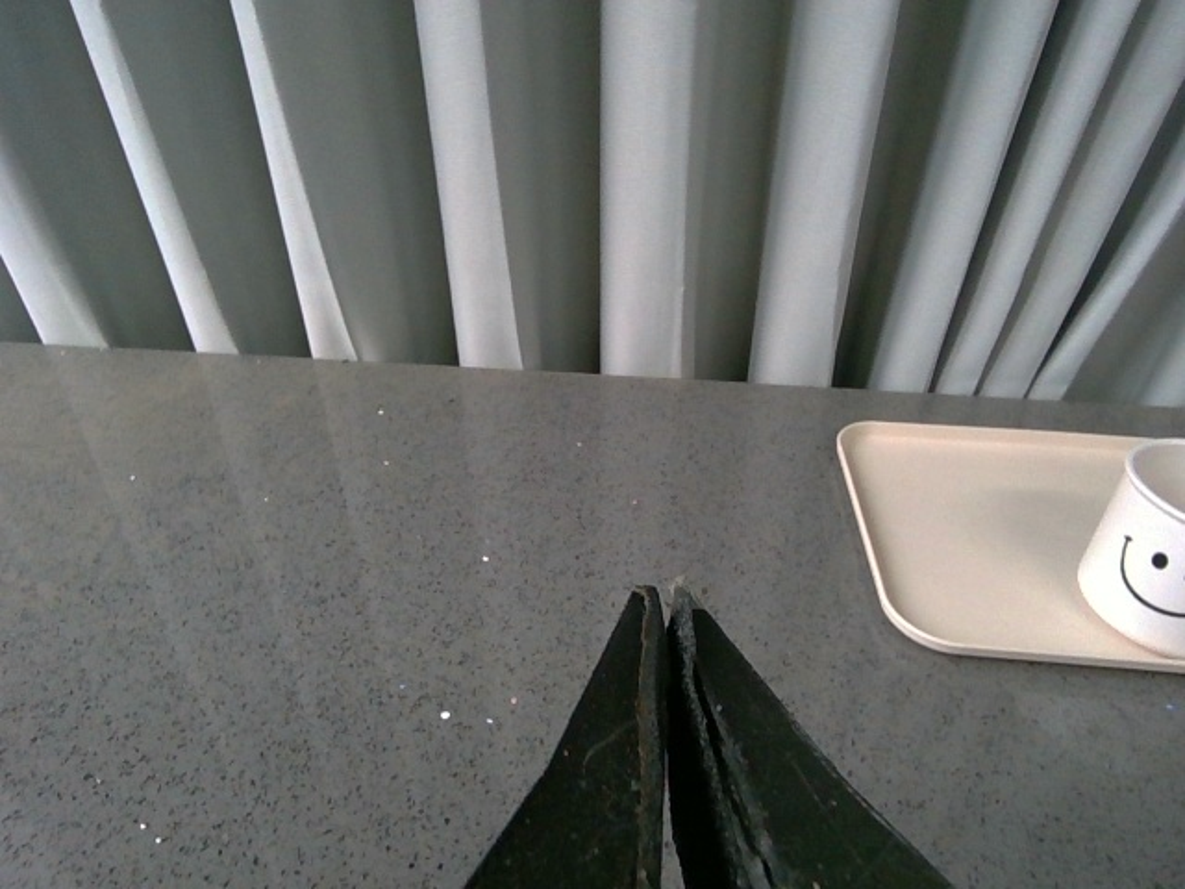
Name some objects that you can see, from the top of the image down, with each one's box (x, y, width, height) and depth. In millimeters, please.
- gray curtain: [0, 0, 1185, 406], 522 mm
- beige tray: [837, 422, 348, 250], 464 mm
- white smiley face mug: [1078, 439, 107, 218], 378 mm

